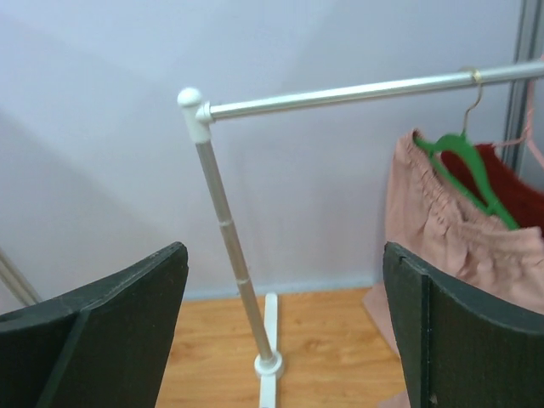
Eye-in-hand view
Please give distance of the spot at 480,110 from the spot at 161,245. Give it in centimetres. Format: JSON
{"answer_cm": 74.1}

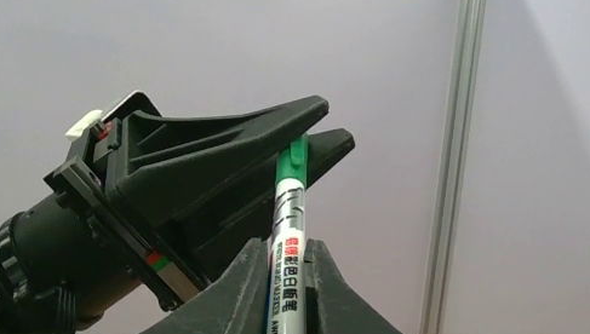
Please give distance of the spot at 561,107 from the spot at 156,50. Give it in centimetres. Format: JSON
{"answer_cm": 57.5}

